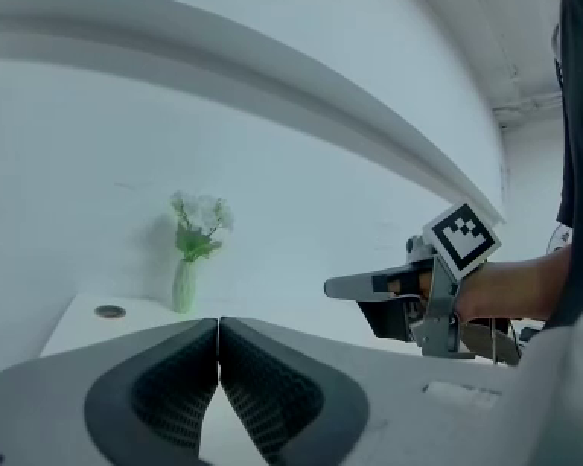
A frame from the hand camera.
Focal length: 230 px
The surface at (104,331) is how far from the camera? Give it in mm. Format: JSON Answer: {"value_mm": 325}
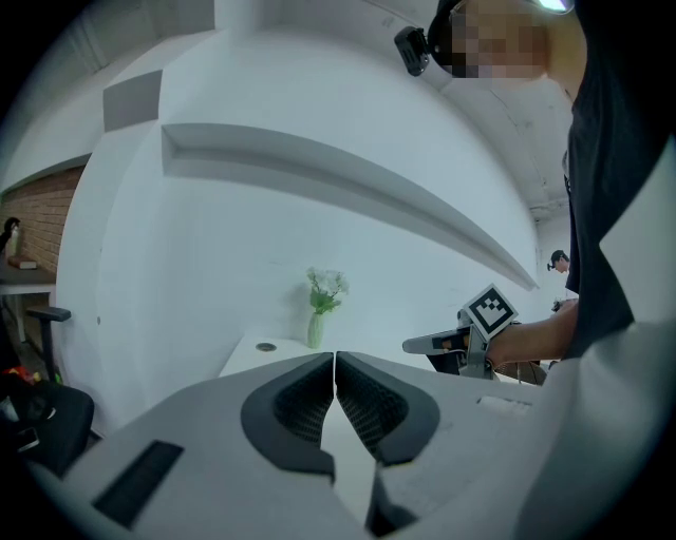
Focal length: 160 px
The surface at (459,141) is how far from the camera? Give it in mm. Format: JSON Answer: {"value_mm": 857}
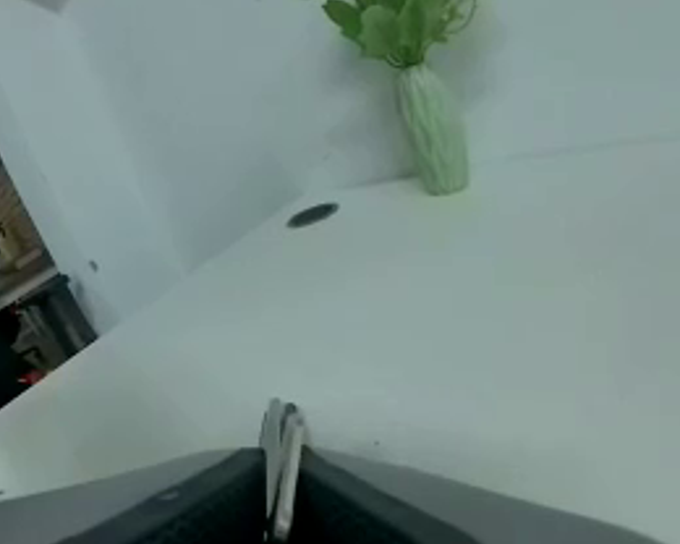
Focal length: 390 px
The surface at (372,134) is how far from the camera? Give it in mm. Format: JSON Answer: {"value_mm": 489}
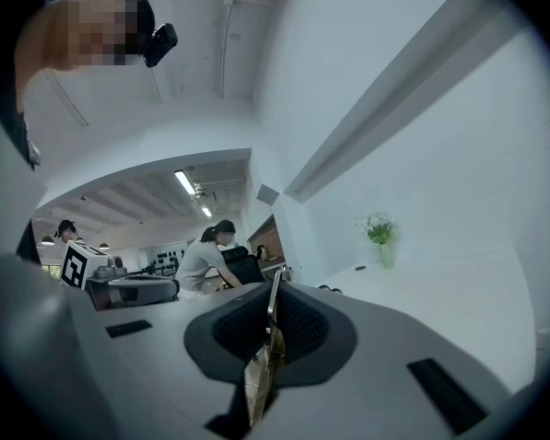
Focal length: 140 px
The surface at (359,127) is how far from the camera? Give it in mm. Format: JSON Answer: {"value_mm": 591}
